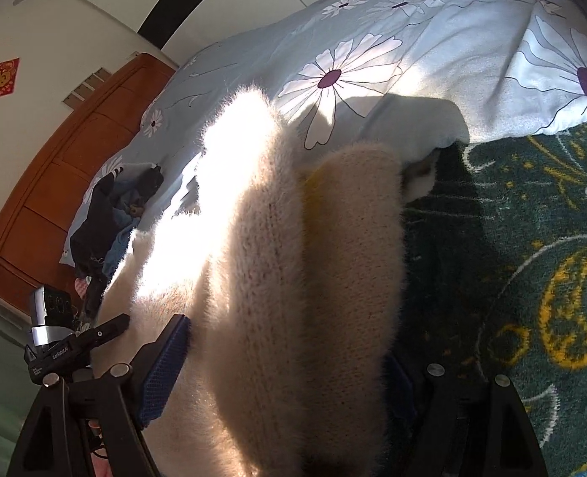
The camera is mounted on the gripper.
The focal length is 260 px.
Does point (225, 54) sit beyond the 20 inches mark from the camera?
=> Yes
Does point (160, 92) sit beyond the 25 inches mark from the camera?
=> Yes
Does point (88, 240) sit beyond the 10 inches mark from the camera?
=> Yes
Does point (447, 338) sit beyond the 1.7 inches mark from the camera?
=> Yes
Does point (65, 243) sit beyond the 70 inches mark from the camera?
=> No
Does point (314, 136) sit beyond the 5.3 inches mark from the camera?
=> Yes
